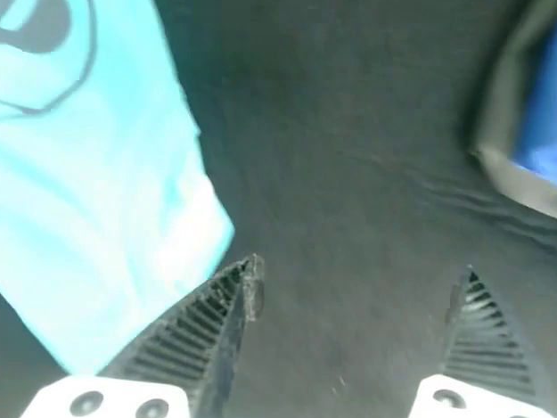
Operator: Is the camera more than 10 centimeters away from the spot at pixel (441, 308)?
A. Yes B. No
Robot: A. Yes
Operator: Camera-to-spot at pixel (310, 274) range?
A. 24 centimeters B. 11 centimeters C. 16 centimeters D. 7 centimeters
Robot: A. 24 centimeters
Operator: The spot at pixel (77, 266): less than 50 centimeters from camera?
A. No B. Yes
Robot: B. Yes
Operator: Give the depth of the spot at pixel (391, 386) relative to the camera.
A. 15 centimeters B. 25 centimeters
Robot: B. 25 centimeters
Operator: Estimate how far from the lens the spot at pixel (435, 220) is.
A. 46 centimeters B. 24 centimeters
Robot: B. 24 centimeters
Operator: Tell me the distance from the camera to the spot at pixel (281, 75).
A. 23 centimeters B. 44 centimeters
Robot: A. 23 centimeters
